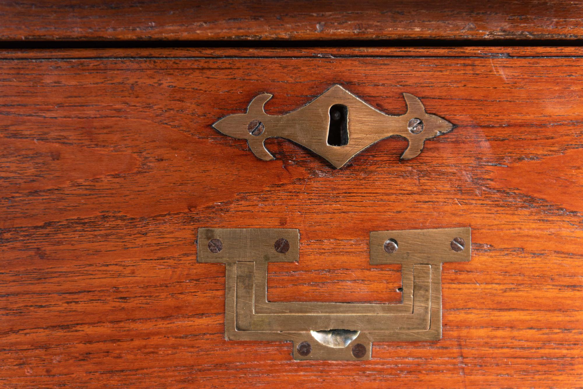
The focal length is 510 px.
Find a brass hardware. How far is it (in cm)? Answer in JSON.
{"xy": [333, 318], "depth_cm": 18.7}
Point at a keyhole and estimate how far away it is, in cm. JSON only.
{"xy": [338, 126], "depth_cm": 18.7}
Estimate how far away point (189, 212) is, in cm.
18.6
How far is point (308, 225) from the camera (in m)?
0.187
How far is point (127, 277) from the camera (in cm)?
18.7
